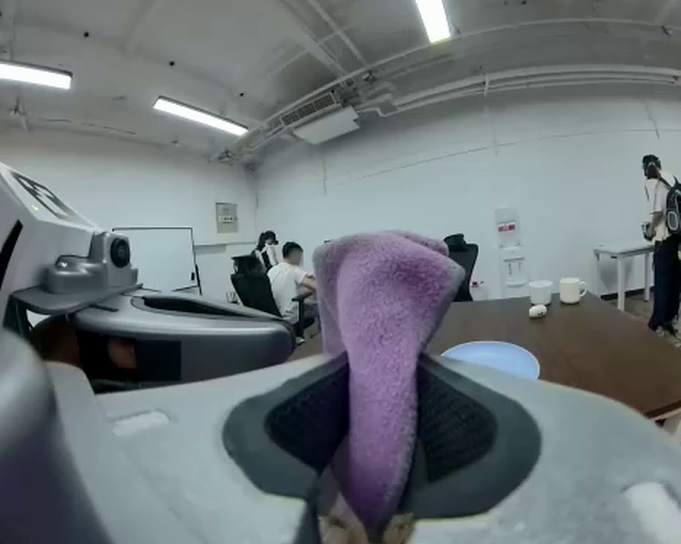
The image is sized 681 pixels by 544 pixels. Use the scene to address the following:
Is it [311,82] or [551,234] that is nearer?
[551,234]

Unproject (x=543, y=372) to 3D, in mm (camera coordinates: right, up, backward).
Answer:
(482, -269, -393)

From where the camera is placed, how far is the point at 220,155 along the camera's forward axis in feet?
12.764

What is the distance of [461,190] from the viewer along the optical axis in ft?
8.863

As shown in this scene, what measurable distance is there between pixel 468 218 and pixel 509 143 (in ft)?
4.238

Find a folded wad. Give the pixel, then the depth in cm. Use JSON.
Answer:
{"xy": [379, 314], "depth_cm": 9.6}

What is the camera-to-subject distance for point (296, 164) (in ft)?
13.838

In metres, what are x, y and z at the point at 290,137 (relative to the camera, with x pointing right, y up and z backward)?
(-1.012, 2.496, -3.763)

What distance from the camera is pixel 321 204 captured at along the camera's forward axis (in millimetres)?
3983

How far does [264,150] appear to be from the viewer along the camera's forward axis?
4552mm

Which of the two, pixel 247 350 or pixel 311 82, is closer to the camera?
pixel 247 350

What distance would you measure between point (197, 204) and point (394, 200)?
3.586 m

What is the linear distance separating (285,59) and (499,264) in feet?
13.350

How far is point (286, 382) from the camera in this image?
0.234ft

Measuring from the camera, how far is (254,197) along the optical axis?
4.911 m

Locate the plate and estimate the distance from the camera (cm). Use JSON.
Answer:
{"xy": [487, 355], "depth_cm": 55.0}

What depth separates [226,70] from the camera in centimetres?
222.9

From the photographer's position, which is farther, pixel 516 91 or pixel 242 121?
pixel 242 121

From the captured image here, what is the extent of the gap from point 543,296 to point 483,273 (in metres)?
2.183
